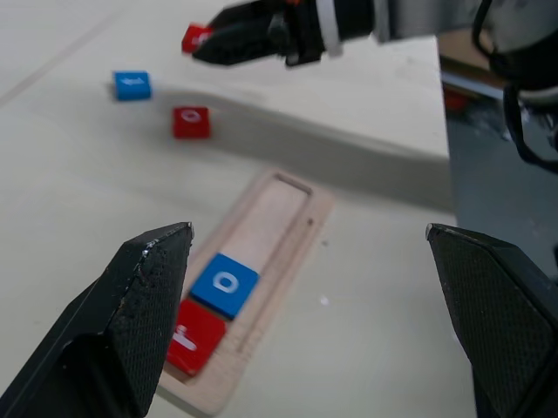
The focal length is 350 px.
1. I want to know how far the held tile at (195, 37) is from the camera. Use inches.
11.0in
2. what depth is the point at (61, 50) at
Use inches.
13.0in
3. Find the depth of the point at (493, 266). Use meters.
0.073m
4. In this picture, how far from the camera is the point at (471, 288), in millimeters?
81mm
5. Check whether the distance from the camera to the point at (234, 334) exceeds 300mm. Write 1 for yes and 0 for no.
0
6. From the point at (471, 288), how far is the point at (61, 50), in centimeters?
39.9cm
